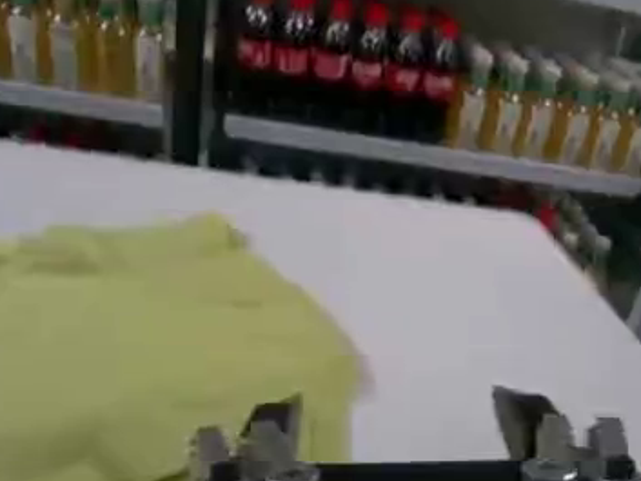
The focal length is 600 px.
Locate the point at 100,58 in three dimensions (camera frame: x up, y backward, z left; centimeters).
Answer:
(33.5, -119.6, 40.4)

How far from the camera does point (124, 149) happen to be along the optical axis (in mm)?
1393

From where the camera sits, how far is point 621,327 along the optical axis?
1.667 ft

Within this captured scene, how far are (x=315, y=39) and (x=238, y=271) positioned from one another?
80.0cm

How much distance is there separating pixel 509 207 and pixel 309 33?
23.00 inches

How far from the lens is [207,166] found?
3.854 ft

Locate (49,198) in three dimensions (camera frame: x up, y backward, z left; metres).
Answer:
(0.037, -0.585, 0.246)

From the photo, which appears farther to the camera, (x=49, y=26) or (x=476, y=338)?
(x=49, y=26)

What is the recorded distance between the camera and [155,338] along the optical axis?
405mm

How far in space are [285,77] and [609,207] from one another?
0.81 metres

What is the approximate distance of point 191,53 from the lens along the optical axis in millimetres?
1069

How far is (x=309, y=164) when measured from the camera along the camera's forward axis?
55.99 inches

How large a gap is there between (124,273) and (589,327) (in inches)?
15.26

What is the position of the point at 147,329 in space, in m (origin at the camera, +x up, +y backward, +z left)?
(-0.060, -0.413, 0.114)

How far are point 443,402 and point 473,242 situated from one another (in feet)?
0.94

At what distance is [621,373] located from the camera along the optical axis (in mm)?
439

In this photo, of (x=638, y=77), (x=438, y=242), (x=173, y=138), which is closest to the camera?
(x=438, y=242)

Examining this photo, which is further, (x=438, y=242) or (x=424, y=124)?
(x=424, y=124)

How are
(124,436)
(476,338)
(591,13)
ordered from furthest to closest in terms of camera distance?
1. (591,13)
2. (476,338)
3. (124,436)

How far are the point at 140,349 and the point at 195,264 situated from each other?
0.395 ft

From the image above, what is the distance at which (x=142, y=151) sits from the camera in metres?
1.41

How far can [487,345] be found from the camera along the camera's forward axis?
45.1cm
